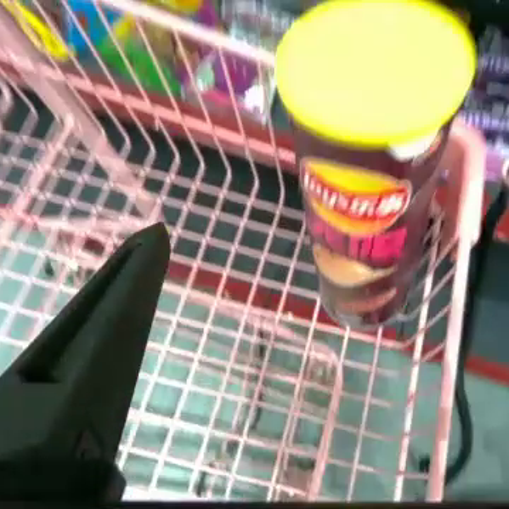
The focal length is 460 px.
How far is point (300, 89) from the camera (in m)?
0.164
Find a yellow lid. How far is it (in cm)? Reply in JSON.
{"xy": [375, 57], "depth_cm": 16.9}
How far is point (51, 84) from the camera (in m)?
0.394
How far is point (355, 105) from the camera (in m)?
0.161
